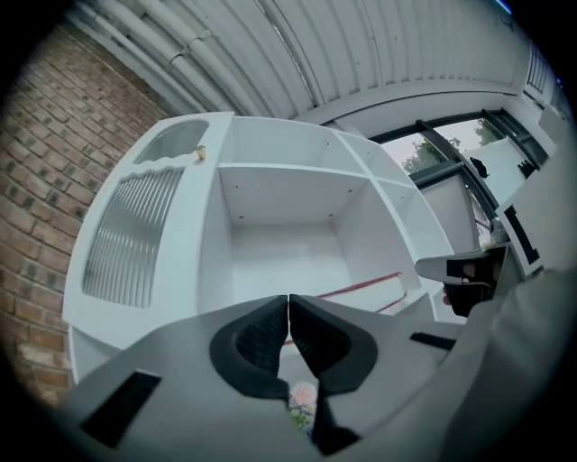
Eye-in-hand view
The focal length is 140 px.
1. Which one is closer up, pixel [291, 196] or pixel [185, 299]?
Pixel [185, 299] is in front.
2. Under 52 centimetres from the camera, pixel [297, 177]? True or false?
True.
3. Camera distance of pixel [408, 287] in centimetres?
24.9 centimetres or so.
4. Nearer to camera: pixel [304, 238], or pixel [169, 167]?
Looks like pixel [169, 167].
